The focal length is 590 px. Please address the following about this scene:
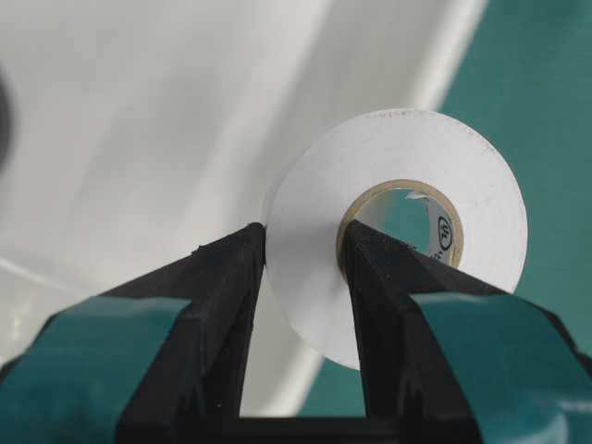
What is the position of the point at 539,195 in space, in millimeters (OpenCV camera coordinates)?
(105, -9, 243)

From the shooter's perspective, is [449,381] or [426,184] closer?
[449,381]

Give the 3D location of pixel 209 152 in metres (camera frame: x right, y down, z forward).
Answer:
(-0.028, -0.024, 0.218)

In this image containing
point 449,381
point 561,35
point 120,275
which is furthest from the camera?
point 561,35

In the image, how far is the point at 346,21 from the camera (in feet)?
0.717

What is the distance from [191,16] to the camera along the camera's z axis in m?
0.210

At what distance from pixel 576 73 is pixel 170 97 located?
0.529ft

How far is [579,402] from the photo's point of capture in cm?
6.0

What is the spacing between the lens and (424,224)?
238mm

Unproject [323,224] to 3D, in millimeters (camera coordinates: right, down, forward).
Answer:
(9, 1, 138)

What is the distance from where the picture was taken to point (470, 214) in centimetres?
14.0

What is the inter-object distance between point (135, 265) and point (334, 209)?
0.048 meters

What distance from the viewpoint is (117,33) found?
20.8 centimetres

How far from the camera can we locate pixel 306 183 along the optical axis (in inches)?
5.34

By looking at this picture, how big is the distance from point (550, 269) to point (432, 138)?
0.478 feet

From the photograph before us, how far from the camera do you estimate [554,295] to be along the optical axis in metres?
0.103

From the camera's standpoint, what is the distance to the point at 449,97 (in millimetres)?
230

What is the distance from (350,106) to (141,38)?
0.261ft

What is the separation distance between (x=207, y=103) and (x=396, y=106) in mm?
68

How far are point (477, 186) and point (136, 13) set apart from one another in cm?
13.6

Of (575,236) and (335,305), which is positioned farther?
(575,236)

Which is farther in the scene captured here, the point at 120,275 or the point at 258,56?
the point at 258,56

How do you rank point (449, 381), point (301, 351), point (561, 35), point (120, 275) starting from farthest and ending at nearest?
point (561, 35)
point (301, 351)
point (120, 275)
point (449, 381)
